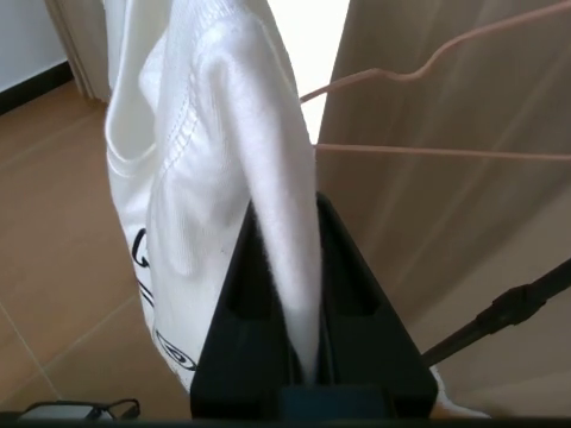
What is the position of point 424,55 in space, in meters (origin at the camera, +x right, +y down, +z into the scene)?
(0.208, -0.241, 0.592)

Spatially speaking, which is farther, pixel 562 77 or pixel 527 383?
pixel 527 383

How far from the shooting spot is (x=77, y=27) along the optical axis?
129.2 cm

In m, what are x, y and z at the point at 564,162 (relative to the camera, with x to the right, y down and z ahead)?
(0.344, -0.064, 0.494)

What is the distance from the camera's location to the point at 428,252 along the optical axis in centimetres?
88.2

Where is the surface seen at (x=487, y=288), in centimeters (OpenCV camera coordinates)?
(35.7, 13.3, 70.6)

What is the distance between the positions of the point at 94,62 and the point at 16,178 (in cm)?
53.0

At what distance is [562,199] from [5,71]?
175.3 centimetres

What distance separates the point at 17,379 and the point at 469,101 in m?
1.27

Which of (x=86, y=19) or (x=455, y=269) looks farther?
(x=86, y=19)

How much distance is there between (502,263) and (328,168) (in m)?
0.38

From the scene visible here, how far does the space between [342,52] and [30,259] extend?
1.17 m

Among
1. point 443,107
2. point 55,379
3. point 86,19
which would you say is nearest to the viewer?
point 443,107

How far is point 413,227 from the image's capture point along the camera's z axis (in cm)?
83.5

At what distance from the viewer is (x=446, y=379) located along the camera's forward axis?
1090mm

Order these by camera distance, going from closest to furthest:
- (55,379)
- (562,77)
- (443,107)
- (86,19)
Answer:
(562,77), (443,107), (55,379), (86,19)

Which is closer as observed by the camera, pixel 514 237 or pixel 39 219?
pixel 514 237

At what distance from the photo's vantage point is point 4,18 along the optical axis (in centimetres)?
126.3

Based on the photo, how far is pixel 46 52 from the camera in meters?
1.44

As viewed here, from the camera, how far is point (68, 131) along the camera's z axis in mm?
1491

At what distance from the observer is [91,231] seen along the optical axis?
1273 mm

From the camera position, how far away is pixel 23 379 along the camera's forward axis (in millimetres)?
1007

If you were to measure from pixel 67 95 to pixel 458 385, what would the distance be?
71.30 inches
